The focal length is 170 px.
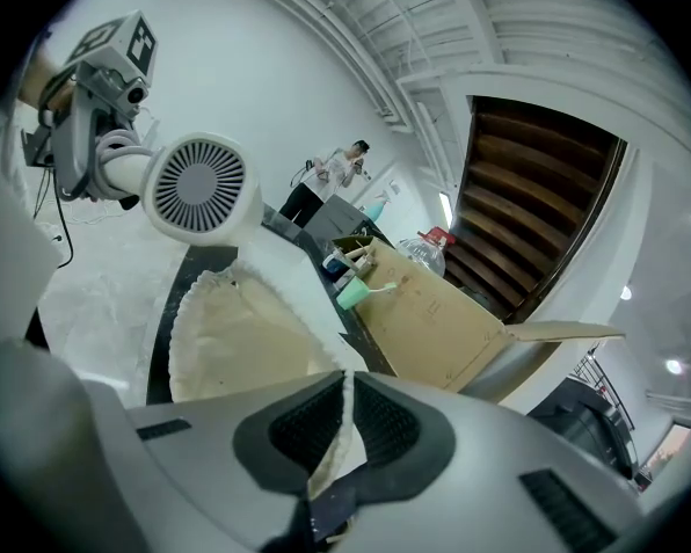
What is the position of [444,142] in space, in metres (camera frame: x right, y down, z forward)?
(1.256, -1.749, 1.762)

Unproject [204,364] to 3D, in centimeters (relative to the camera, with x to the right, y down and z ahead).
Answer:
(-13.6, 8.3, 13.0)

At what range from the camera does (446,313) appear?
14.93 inches

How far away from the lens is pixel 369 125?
2005 mm

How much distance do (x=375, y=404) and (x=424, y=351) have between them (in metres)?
0.383

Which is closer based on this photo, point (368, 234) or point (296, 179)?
point (368, 234)

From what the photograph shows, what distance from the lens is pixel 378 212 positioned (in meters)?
0.998

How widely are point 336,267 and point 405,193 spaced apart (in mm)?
2955

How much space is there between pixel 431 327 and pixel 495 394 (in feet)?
1.458

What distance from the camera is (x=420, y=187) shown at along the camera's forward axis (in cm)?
297.0

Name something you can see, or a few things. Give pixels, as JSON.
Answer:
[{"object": "bag", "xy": [235, 337]}]

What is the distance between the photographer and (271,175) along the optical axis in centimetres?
194.7

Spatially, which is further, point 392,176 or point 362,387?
point 392,176

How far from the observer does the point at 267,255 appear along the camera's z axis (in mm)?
458

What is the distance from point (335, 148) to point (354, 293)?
234.4cm

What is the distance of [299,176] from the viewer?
210.2 cm

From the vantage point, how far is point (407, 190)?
2.934 metres

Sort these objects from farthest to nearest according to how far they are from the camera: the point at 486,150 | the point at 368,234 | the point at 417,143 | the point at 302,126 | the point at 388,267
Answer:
the point at 417,143 > the point at 302,126 > the point at 486,150 > the point at 368,234 > the point at 388,267
